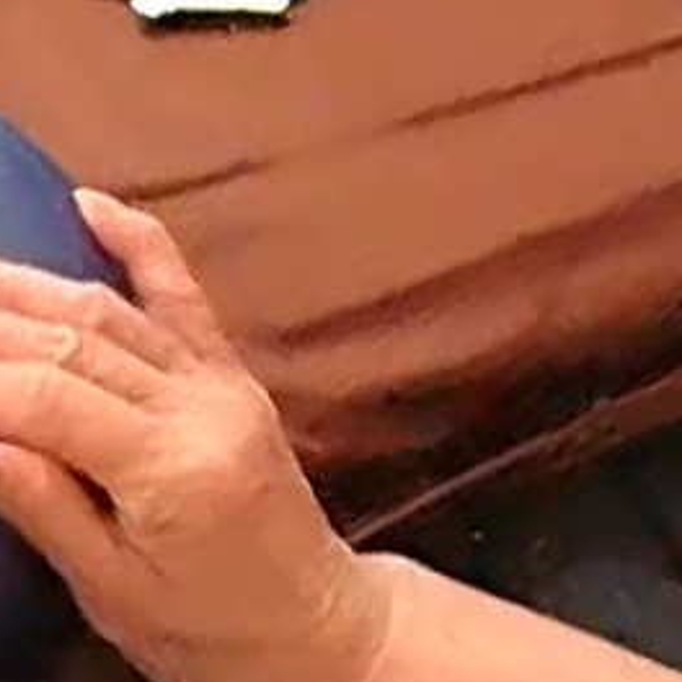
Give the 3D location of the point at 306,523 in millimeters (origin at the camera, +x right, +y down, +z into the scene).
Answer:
(-8, 42, 400)

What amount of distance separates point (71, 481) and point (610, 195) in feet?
0.646

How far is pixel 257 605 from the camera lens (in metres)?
0.389

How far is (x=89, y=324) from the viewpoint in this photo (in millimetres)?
396

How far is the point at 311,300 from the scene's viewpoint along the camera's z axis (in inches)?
18.45

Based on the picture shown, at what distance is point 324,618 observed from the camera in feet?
1.303

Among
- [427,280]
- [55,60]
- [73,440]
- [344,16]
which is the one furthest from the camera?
[344,16]

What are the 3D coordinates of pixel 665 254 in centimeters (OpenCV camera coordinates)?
(9.3, -2.5, 50.4)

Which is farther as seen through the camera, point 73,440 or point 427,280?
point 427,280

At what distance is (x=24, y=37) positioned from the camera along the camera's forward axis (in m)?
0.527

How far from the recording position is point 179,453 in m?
0.379

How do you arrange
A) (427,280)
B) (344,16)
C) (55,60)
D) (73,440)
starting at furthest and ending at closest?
(344,16) > (55,60) > (427,280) > (73,440)

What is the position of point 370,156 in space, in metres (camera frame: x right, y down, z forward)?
(0.008, -0.053, 0.491)

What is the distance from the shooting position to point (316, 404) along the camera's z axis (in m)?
0.463

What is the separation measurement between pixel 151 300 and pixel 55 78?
0.129m

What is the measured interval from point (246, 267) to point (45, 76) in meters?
0.105

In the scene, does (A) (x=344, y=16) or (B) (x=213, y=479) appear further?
(A) (x=344, y=16)

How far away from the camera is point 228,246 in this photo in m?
0.472

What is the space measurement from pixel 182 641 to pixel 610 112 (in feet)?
0.732

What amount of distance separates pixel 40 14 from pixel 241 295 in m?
0.131

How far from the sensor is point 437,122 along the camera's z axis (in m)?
0.501

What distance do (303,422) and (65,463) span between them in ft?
0.333

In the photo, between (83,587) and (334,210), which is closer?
(83,587)
